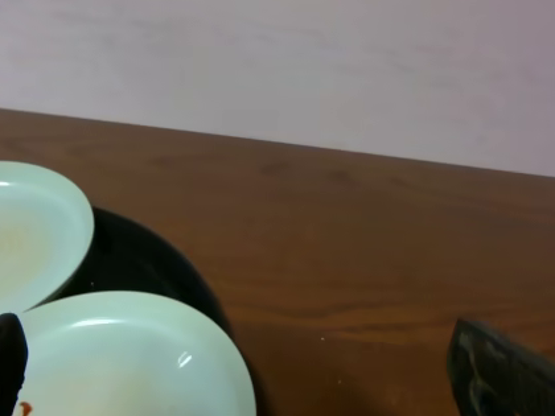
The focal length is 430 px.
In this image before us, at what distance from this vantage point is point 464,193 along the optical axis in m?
0.568

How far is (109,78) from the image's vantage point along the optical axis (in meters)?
0.570

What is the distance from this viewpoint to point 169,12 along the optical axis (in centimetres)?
52.7

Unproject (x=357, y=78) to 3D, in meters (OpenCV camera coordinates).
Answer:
(0.105, -0.173, 0.580)

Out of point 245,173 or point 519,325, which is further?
point 245,173

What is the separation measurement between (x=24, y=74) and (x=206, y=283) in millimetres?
443

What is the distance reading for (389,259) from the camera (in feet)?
1.383

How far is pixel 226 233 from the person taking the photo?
0.413m

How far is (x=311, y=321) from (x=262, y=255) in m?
0.083

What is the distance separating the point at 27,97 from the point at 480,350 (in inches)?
26.09

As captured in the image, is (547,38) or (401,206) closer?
(401,206)

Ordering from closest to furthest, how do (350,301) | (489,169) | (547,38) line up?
(350,301), (547,38), (489,169)

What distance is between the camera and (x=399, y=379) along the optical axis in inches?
11.99

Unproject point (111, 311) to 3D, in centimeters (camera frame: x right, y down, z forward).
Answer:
(-10.9, 6.8, 27.3)

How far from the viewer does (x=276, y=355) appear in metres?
0.302

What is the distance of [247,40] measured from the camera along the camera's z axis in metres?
0.549

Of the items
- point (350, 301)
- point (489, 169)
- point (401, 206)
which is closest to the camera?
point (350, 301)

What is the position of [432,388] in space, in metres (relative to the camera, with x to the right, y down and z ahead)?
(0.104, 0.122, 0.303)

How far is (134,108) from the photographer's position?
0.594 m

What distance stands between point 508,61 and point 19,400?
0.633 m

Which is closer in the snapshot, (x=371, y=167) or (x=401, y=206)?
(x=401, y=206)

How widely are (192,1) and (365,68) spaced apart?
0.783 ft

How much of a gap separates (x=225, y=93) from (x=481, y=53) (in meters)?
0.333
